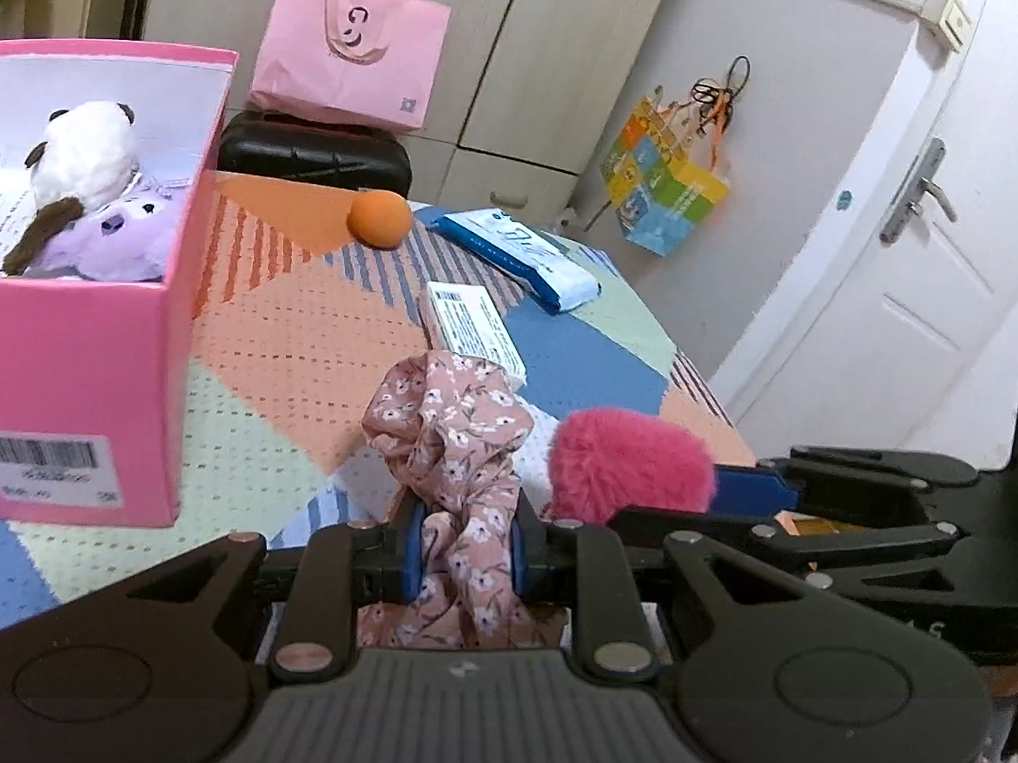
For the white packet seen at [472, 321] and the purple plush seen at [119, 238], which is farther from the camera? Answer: white packet
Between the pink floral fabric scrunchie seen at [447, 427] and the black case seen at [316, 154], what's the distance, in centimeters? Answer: 82
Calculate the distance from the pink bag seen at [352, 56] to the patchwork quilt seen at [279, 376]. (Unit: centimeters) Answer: 78
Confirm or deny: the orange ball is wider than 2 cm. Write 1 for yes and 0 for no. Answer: 1
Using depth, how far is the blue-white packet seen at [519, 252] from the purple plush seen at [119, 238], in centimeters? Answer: 27
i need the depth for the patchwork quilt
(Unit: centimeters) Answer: 25
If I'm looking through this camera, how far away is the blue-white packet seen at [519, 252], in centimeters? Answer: 39
